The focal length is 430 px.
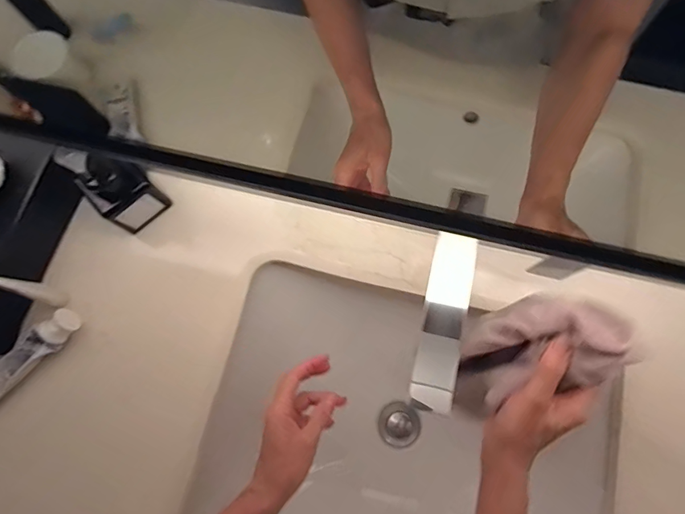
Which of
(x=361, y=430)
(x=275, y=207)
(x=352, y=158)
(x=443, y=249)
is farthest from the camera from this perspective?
(x=361, y=430)

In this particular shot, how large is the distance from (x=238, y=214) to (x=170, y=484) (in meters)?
0.33

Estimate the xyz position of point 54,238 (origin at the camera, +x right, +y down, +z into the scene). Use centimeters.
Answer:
(-36.0, -2.3, 56.7)

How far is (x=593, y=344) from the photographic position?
1.046ft

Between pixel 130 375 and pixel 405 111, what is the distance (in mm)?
532

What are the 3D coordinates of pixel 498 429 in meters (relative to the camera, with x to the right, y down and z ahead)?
(0.133, 0.147, 0.357)

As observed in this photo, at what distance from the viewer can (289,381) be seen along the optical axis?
1.511ft

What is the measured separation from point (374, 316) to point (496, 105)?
362 millimetres

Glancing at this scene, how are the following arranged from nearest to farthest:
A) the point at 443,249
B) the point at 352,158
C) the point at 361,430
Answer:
the point at 443,249 < the point at 352,158 < the point at 361,430

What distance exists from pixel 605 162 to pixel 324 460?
568 mm

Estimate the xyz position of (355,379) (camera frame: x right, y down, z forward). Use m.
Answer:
(0.021, 0.178, 0.627)

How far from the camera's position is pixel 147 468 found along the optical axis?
51.3 centimetres

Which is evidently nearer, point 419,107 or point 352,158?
point 352,158

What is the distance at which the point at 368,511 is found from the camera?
0.55 meters

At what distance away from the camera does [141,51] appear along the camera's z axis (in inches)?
24.87

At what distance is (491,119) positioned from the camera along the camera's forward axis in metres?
0.64

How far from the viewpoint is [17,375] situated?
516 millimetres

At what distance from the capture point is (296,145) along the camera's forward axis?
61.3 cm

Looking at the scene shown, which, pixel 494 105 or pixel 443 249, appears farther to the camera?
pixel 494 105

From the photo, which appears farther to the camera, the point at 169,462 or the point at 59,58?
the point at 59,58

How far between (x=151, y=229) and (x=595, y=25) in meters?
0.58

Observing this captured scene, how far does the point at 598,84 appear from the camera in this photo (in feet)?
1.39

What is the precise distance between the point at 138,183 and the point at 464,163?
18.23 inches
